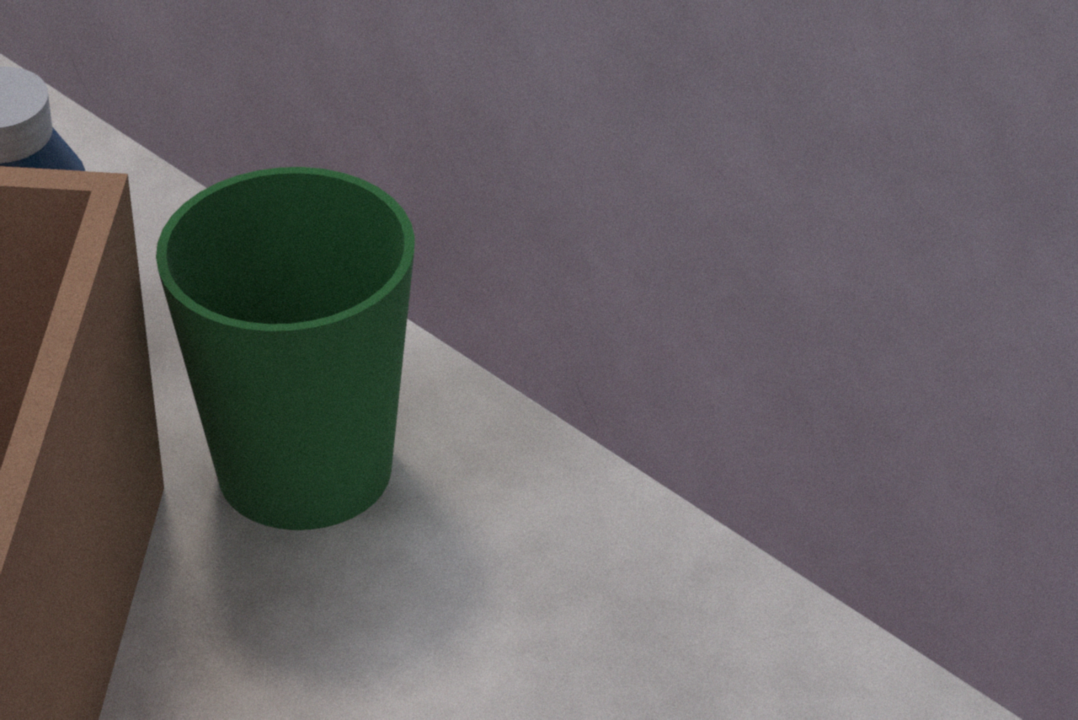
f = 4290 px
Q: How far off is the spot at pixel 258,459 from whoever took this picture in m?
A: 1.25
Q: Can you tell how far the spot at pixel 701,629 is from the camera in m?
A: 1.24
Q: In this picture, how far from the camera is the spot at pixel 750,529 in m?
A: 1.68
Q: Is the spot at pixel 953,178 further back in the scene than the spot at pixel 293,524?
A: Yes.
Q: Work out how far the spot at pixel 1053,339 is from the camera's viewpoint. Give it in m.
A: 1.48
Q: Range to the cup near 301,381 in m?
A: 1.22
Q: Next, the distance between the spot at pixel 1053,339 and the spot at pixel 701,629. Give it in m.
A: 0.29
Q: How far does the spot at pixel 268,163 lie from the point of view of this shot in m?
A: 1.82
